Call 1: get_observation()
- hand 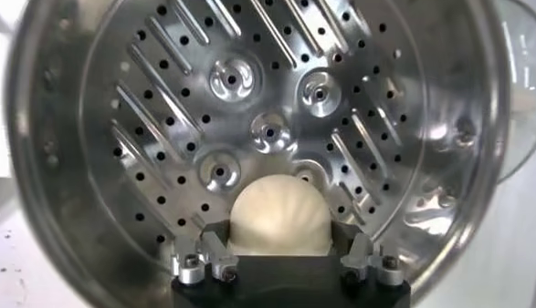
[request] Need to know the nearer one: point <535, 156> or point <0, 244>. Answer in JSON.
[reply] {"result": "point <0, 244>"}
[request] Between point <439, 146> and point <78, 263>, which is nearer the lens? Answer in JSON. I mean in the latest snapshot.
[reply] {"result": "point <78, 263>"}
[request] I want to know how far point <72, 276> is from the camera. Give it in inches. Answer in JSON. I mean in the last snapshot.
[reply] {"result_in": 7.0}
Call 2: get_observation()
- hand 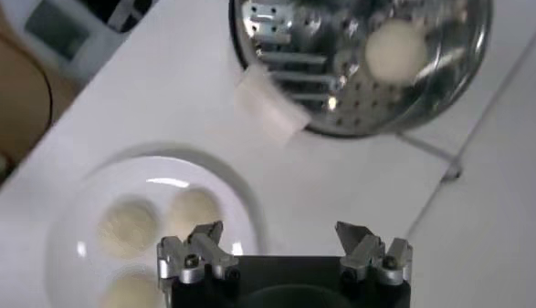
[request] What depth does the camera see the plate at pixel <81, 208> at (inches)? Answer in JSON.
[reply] {"result_in": 17.1}
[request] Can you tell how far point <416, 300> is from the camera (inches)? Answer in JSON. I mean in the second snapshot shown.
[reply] {"result_in": 20.0}
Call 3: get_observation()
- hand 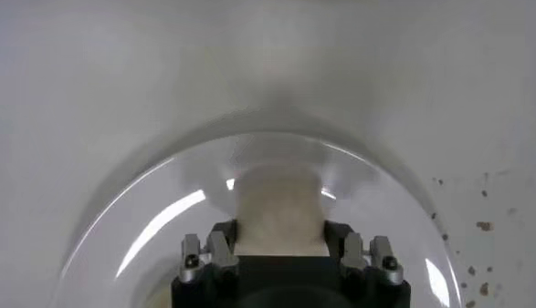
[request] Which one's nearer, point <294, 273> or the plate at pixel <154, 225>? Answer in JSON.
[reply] {"result": "point <294, 273>"}
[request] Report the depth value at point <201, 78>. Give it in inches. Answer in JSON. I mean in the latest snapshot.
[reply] {"result_in": 9.7}
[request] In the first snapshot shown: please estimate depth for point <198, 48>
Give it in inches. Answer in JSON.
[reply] {"result_in": 9.1}
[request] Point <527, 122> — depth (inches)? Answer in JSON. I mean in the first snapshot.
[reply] {"result_in": 17.7}
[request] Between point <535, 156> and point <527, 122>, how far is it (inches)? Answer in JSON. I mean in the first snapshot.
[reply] {"result_in": 2.5}
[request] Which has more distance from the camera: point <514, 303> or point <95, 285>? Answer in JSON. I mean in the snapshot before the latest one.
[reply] {"result": "point <514, 303>"}
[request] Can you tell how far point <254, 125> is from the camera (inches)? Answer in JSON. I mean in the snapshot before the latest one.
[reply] {"result_in": 19.3}
